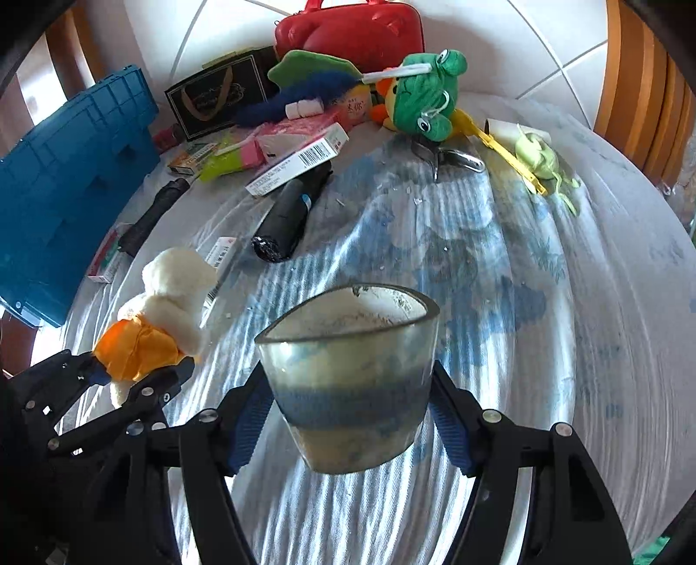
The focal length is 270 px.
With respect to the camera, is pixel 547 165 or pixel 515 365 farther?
pixel 547 165

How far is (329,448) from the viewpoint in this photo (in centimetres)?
8.1

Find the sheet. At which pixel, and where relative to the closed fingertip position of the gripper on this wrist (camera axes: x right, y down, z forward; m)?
(543, 347), offset (0.145, 0.003, 0.029)

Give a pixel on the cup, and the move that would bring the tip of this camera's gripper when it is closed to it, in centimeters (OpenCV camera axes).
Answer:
(348, 373), offset (-0.1, -1.4, -5.6)

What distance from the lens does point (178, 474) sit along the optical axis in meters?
0.142

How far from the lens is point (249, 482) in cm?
14.1

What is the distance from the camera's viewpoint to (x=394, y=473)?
136 millimetres

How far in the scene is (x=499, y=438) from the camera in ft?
0.199

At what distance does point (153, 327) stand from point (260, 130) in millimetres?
387

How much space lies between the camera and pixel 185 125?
508mm

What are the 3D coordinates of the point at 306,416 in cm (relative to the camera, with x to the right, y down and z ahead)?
(-1.3, 3.9, 7.9)

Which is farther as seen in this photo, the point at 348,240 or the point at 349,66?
the point at 349,66

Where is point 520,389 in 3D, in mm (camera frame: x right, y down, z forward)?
(118, 65, 148)

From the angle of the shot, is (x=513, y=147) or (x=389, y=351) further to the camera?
(x=513, y=147)

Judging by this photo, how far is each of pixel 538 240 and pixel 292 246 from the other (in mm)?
238

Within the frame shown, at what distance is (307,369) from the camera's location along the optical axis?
0.075 metres

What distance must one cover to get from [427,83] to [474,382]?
1.015 feet

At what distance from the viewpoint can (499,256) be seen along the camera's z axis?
0.661 ft

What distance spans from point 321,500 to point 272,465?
4.0 cm
